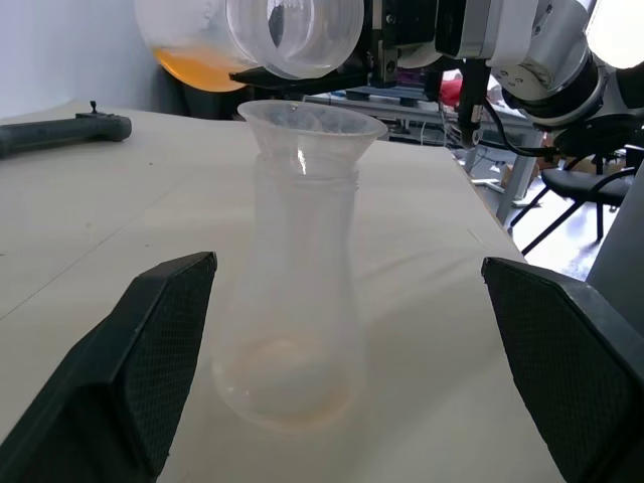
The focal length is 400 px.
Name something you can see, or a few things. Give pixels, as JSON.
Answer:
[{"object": "funnel", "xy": [309, 126]}, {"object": "orange liquid", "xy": [196, 68]}, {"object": "bottle", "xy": [297, 293]}]

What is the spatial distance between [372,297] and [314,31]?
0.187 m

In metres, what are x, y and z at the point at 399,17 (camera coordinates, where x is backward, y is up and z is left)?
(-0.193, 0.111, -0.039)

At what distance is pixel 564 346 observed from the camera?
0.069 meters

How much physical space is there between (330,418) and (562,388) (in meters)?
0.152

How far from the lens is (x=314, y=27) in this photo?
18.6 cm

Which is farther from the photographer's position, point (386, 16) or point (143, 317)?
point (386, 16)

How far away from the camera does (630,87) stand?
1.018 feet

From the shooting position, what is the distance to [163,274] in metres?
0.078

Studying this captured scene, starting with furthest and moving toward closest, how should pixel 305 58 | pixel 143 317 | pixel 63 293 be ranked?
pixel 63 293
pixel 305 58
pixel 143 317

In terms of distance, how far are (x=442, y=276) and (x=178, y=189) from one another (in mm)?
307

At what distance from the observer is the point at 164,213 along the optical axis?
39.7 cm

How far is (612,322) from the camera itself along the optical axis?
0.211 feet

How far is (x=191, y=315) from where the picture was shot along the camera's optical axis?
83 millimetres

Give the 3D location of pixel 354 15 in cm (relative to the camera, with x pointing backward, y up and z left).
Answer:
(-18.8, 10.9, -1.7)

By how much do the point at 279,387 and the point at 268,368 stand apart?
0.015m

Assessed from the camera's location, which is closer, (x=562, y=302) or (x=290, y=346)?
(x=562, y=302)

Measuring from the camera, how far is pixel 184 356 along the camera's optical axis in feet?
0.253
